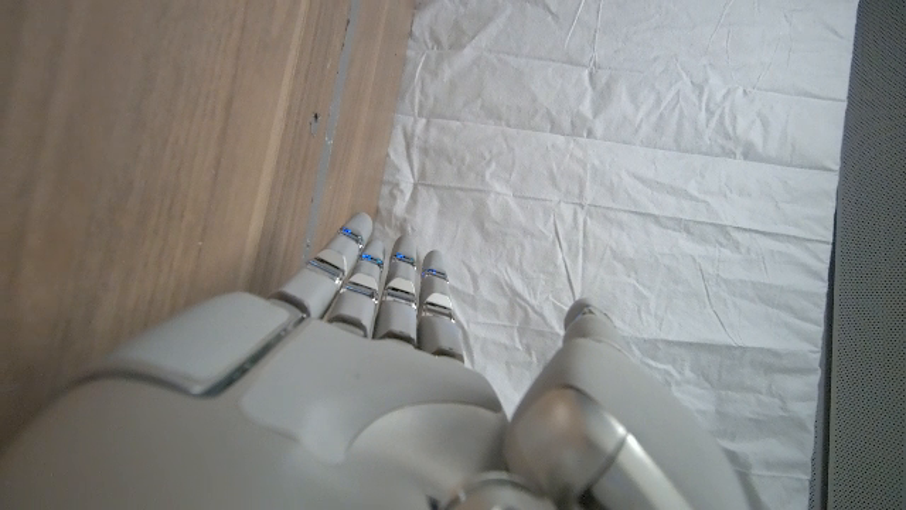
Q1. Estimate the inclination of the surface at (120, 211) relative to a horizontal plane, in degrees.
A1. 0

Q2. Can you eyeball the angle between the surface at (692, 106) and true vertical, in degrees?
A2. 0

